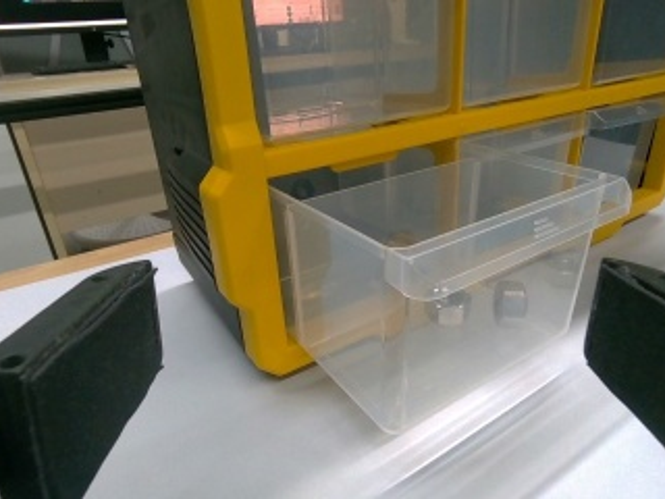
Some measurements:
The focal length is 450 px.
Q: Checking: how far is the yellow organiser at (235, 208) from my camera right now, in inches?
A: 7.2 inches
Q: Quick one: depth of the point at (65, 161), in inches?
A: 48.0 inches
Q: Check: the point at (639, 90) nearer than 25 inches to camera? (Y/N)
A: Y
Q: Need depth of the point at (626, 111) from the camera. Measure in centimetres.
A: 32.3 centimetres
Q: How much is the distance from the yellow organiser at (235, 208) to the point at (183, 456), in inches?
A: 4.3 inches
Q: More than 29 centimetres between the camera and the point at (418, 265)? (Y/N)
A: N
